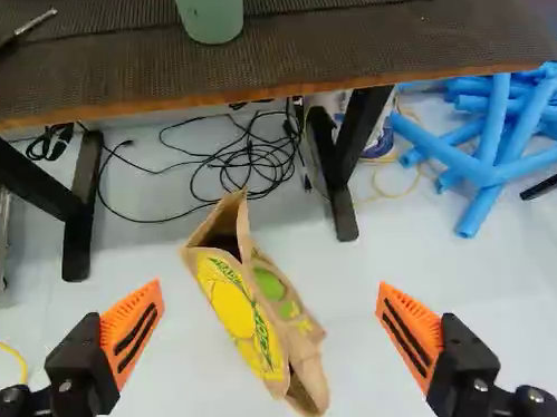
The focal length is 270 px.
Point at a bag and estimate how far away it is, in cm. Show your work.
Pixel: (276, 333)
Opposite edges: (208, 216), (321, 415)
Apparent size = sqrt((321 - 208)**2 + (415 - 216)**2) = 229 px
Physical size ~ 44.4 cm
Distance = focal length * physical size / apparent size = 270 * 44.4 / 229 = 52.3 cm
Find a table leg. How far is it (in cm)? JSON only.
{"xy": [341, 155], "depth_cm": 79.3}
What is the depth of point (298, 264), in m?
0.87
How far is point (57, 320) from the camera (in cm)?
79.9
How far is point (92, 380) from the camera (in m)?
0.11
